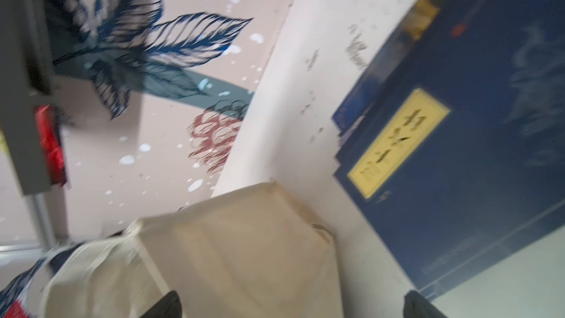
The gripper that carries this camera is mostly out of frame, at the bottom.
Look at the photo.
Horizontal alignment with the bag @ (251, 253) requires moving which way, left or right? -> left
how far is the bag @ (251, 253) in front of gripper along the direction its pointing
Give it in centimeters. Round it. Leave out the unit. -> 9
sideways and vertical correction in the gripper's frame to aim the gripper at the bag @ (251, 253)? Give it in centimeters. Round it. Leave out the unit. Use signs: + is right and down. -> -4, 7
